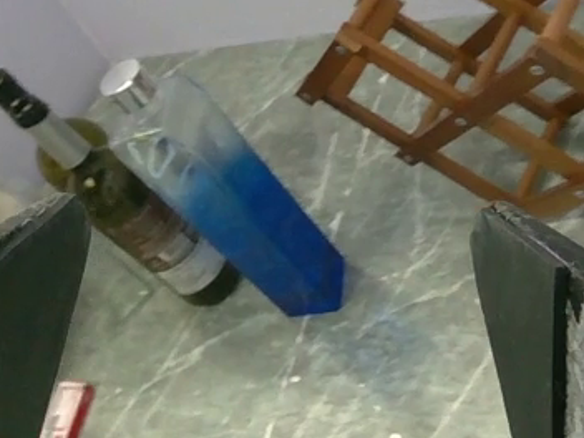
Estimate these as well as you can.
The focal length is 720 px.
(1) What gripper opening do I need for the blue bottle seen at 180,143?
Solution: 0.074 m.
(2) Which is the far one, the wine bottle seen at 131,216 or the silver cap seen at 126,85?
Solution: The wine bottle.
